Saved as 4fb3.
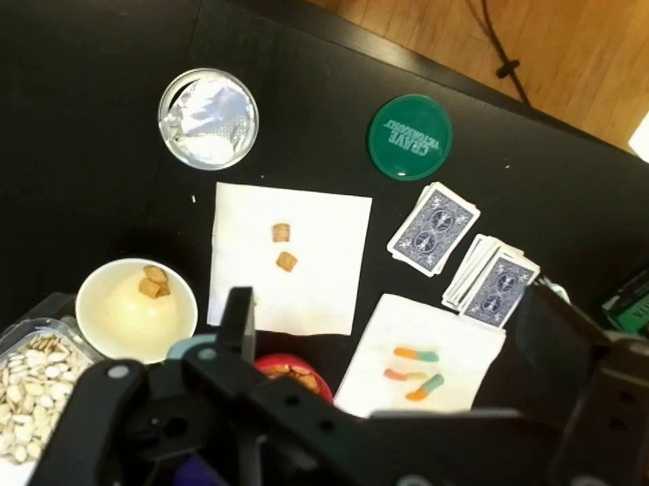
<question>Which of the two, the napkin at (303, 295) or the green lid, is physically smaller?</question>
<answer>The green lid.</answer>
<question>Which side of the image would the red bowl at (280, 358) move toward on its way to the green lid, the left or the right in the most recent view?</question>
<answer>Right.</answer>
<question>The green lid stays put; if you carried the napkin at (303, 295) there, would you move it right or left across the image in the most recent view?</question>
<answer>Right.</answer>
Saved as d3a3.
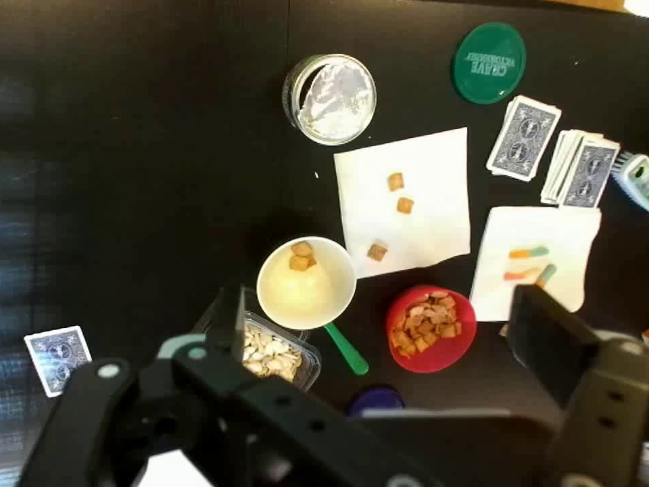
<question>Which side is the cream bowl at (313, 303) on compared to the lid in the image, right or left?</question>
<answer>Left.</answer>
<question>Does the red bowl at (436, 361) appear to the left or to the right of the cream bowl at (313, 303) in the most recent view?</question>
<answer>Right.</answer>
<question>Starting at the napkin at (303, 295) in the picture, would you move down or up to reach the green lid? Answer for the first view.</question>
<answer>Up.</answer>
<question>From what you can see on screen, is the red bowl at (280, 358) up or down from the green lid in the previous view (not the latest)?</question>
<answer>Down.</answer>
